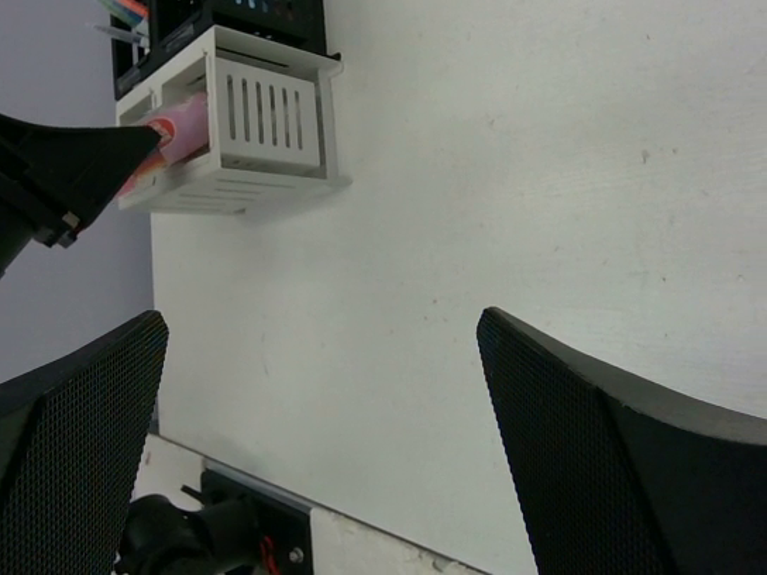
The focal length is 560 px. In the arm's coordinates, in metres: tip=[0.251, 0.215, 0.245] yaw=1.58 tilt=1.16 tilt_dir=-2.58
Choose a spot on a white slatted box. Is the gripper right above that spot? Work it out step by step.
White slatted box: at (270, 152)
Where the gripper would land: (655, 284)
Error right in the picture ≈ -0.239 m
Error up in the picture ≈ 0.095 m
Picture right, in the arm's axes = (cos(yaw), sin(yaw)) = (cos(1.58), sin(1.58)) = (-0.009, 1.000)
Picture up, in the arm's axes = (-sin(yaw), cos(yaw)) = (-1.000, -0.009)
Move = error right × picture right + error up × picture up = -0.239 × (-0.009, 1.000) + 0.095 × (-1.000, -0.009) = (-0.093, -0.240) m
New position = tip + move = (0.251, 0.215) + (-0.093, -0.240) = (0.158, -0.025) m
Length of the move = √((-0.093)² + (-0.240)²) = 0.257 m
Lined up (within 0.02 m)? 0.257 ≥ 0.02, so no
